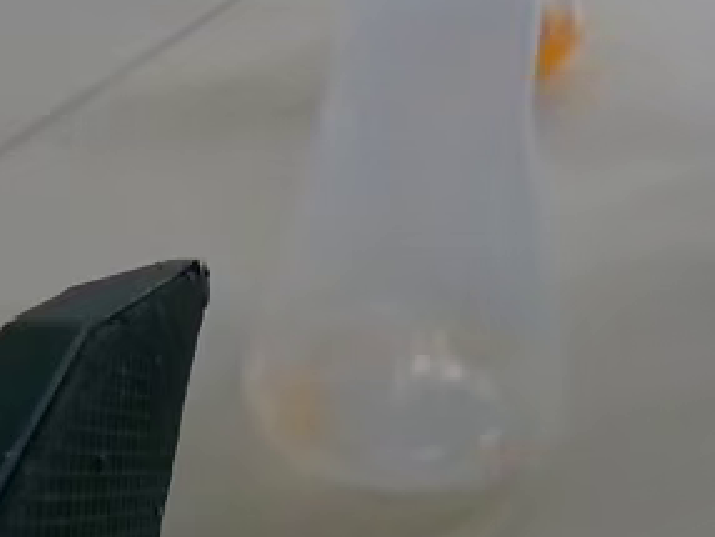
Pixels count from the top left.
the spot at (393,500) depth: 249 mm
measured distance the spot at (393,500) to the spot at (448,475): 16 mm
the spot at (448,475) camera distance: 253 mm
